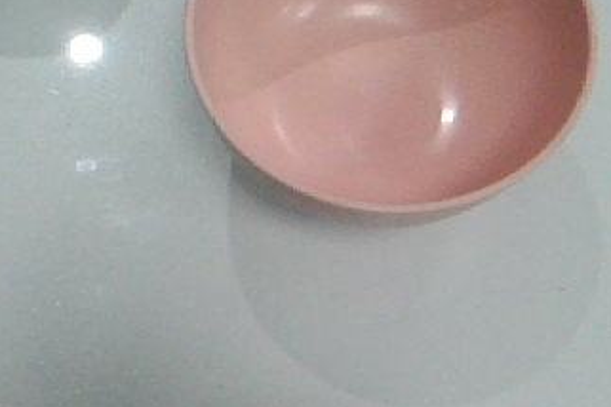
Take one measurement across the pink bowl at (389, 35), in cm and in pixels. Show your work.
Actual size ≈ 13.5 cm
Edge pixels: (187, 37), (592, 37)
Apparent size = 592 − 187 = 405 px
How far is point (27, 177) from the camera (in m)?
0.359
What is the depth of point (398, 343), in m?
0.334
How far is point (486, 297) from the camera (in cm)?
34.0
